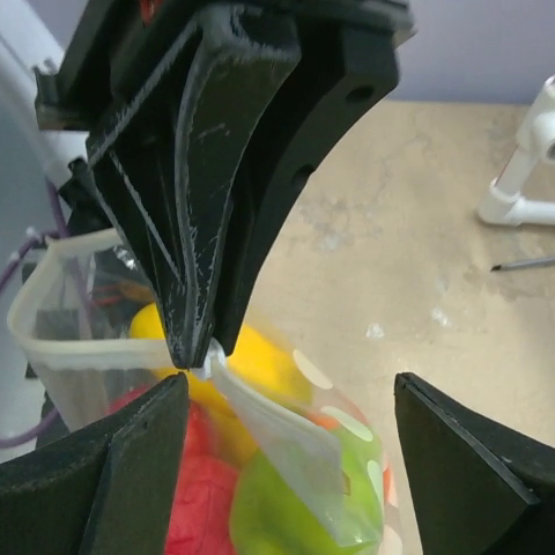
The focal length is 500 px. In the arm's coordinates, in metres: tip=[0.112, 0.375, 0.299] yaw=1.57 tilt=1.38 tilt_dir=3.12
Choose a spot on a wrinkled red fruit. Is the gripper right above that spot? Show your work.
Wrinkled red fruit: at (205, 479)
Where the gripper would land: (282, 410)
Offset right in the image ≈ -0.031 m
Offset up in the image ≈ -0.007 m
Image right, in the arm's axes = (cos(yaw), sin(yaw)) = (cos(1.57), sin(1.57)) = (0.001, 1.000)
Image up, in the arm's axes = (-sin(yaw), cos(yaw)) = (-1.000, 0.001)
Move = offset right × image right + offset up × image up = -0.031 × (0.001, 1.000) + (-0.007) × (-1.000, 0.001) = (0.007, -0.031) m
New position = tip + move = (0.112, 0.375) + (0.007, -0.031) = (0.119, 0.344) m
Length of the move = √(0.007² + (-0.031)²) = 0.032 m
Lined up (within 0.02 m)? 0.032 ≥ 0.02, so no
